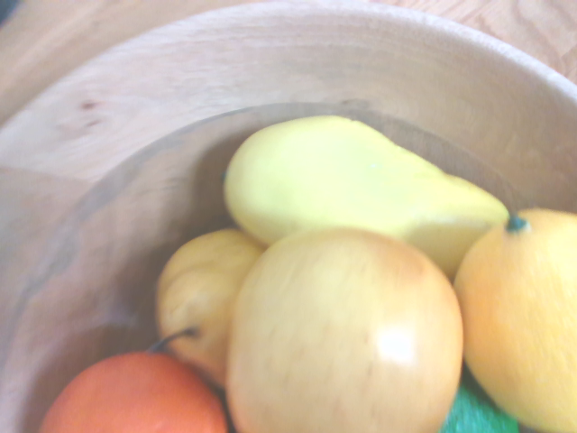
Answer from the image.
(1) What's the range from the camera to pixel <81, 152> in millimeters? Leave out the unit.
Solution: 231
(2) How far off is pixel <366, 54> from whoever took this picture in millimeters? Leave out the unit.
Solution: 219
(3) Find the depth of pixel <185, 168>. I need it in millimeters. Leave out the unit.
Solution: 248
(4) How far off is pixel <306, 69> from pixel <81, 152> in millimeters? Leave out the unit.
Solution: 100
